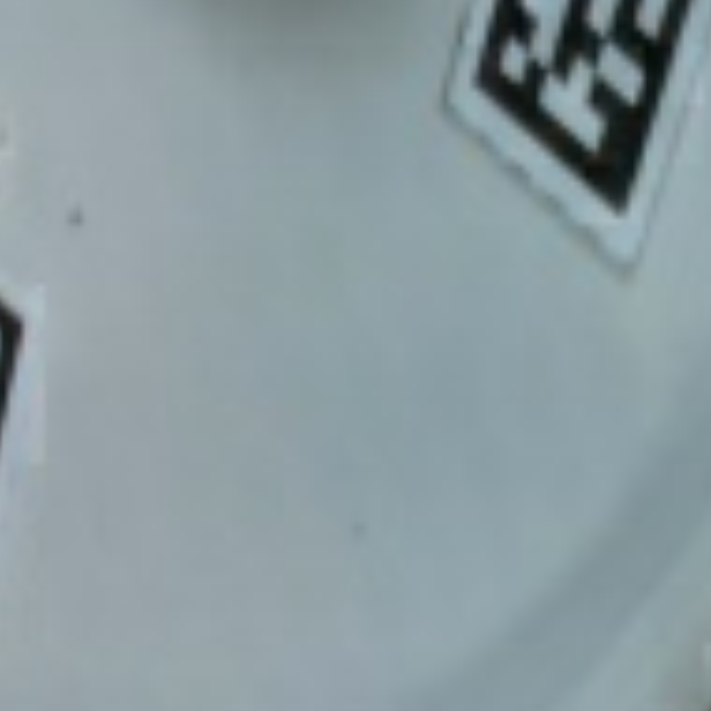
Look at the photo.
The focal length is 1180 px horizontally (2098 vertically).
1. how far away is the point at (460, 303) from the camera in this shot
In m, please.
Seen from the camera, the point at (460, 303) lies at a depth of 0.145 m.
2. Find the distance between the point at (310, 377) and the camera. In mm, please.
From the viewpoint of this photo, the point at (310, 377) is 151 mm away.
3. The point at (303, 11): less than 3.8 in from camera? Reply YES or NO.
NO
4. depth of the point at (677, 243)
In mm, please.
The point at (677, 243) sits 137 mm from the camera.
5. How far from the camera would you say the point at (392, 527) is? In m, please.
Seen from the camera, the point at (392, 527) lies at a depth of 0.153 m.
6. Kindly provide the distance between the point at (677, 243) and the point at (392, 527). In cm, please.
The actual distance between the point at (677, 243) and the point at (392, 527) is close to 4.2 cm.
